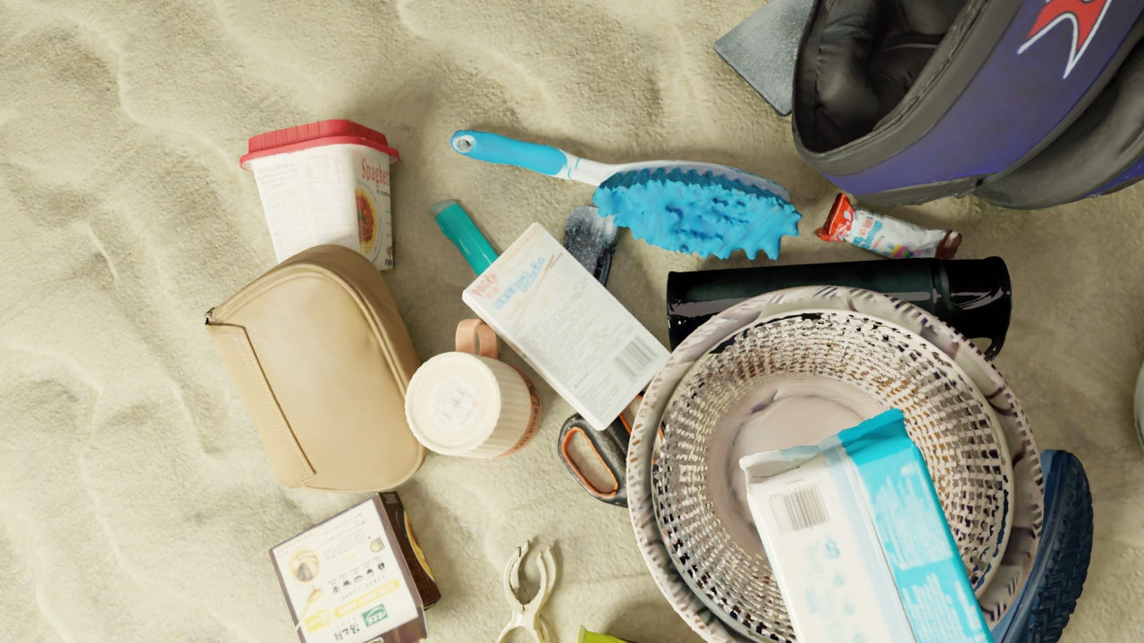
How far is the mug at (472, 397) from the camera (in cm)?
66.4
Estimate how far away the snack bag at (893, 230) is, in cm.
64.3
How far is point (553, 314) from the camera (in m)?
0.646
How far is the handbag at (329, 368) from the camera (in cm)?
68.0
